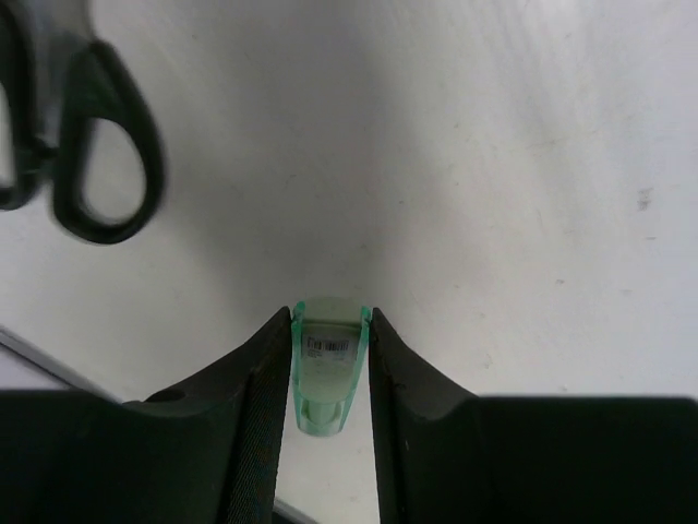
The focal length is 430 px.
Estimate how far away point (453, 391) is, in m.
0.079
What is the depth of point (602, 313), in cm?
15.7
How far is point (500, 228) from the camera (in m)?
0.135
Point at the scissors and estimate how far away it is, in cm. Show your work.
Position in the image: (67, 81)
Edges: (10, 122), (153, 122)
Span in the image = 153 - 10 = 143 px
Physical span ≈ 3.8 cm
Distance from the camera = focal length × physical span / span in the image = 430 × 3.8 / 143 = 11.4 cm
